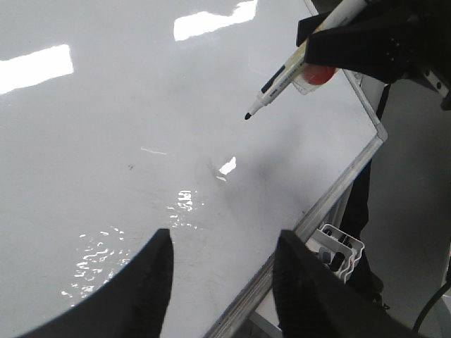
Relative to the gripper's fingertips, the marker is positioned 3.5 inches to the right, 3.1 inches up and 6.8 inches forward.
